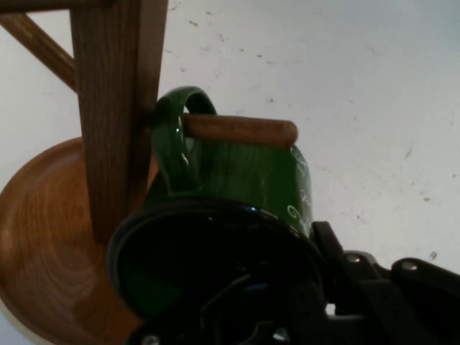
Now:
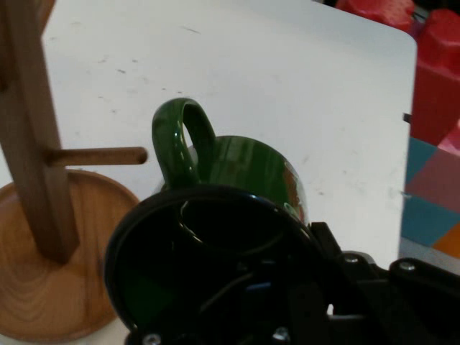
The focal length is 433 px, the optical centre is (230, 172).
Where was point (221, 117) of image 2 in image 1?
[308, 91]
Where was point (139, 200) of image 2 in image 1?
hidden
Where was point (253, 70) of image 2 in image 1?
[345, 39]
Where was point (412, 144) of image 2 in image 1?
out of view
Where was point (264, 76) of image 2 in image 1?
[359, 47]
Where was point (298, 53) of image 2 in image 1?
[397, 25]
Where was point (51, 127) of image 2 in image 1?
[154, 75]
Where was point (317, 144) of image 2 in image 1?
[421, 135]
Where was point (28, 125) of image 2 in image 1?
[131, 66]
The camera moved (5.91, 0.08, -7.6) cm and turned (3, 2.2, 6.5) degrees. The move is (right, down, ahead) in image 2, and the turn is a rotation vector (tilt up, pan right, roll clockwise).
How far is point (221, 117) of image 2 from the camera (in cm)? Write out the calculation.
Match in image 1: (308, 91)
Lens distortion: small
Corrected for the turn = (308, 91) rotated by (-3, -2.2, -6.5) degrees = (282, 107)
Disparity in x = 282 - 221 = 61 px
Pixels from centre = 282 - 230 = 52 px
Depth = (focal length * move right - pixels from centre * move ahead) / disparity = (433 * 5.91 - 52 * (-7.6)) / 61 = (2559.03 - (-395.2)) / 61 = 2954.23 / 61 = 48.4 cm
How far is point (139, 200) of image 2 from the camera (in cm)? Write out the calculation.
Match in image 1: hidden, so can't triangulate
Depth ~ 40.7 cm
